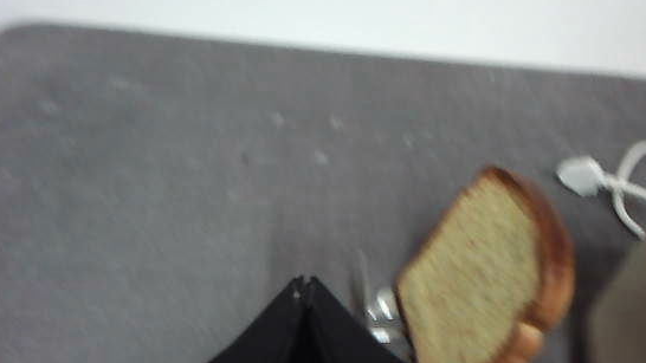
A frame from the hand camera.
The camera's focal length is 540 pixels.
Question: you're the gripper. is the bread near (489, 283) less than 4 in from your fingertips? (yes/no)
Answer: no

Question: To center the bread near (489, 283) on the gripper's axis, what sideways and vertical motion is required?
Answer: right 3.9 in and down 3.2 in

